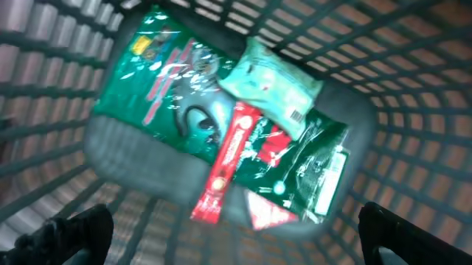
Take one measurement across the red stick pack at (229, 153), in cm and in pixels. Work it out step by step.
Real size ≈ 15.1 cm
Opposite edges: (203, 220), (249, 106)
Apparent size = √((249 - 203)² + (220 - 106)²) = 123 px
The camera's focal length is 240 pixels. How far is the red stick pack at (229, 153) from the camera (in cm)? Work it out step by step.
Distance = focal length × real size / apparent size = 240 × 15.1 / 123 = 29.5 cm
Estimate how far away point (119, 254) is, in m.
0.20
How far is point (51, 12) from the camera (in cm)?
17.4
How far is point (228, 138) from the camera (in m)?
0.30
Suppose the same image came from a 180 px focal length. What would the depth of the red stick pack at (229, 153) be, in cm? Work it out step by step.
Distance = focal length × real size / apparent size = 180 × 15.1 / 123 = 22.1 cm
